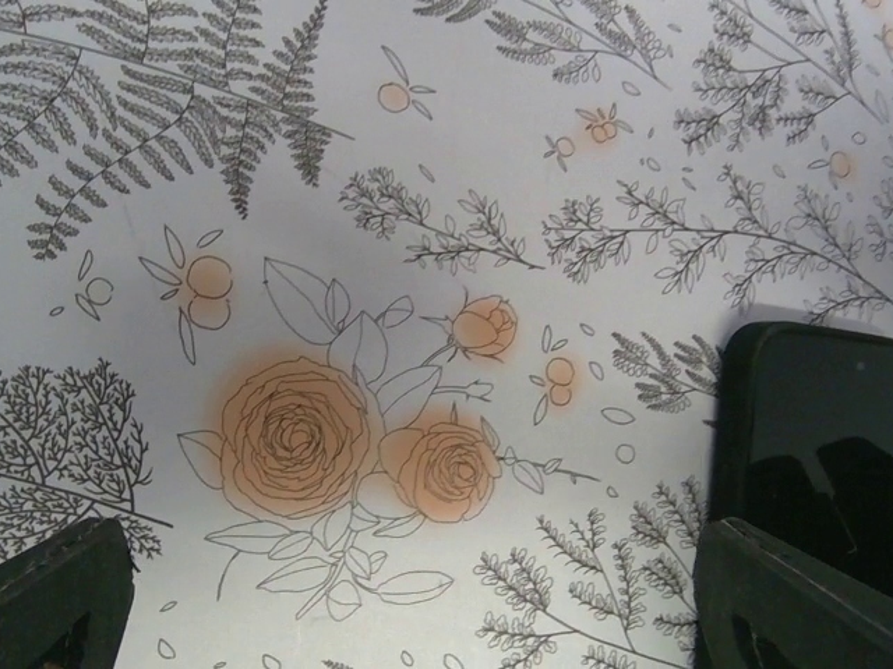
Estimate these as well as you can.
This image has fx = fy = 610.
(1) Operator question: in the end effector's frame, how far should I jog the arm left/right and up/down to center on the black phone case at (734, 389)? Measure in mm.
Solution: 97 right / 20 down
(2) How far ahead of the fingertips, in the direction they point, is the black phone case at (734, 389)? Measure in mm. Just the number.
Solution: 86
